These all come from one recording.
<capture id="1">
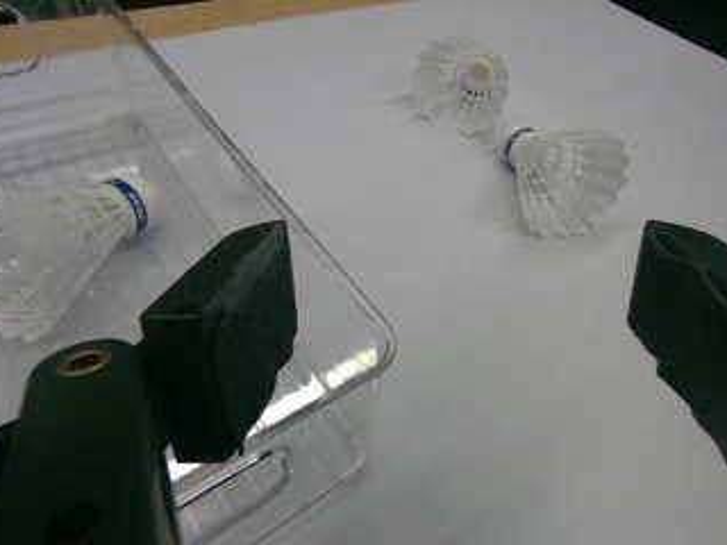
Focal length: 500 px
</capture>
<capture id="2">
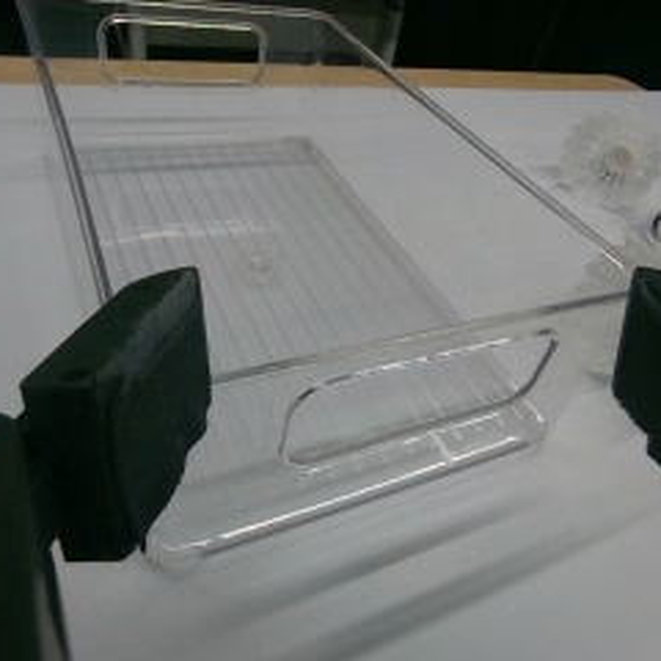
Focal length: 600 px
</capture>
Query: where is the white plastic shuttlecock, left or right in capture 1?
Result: Right
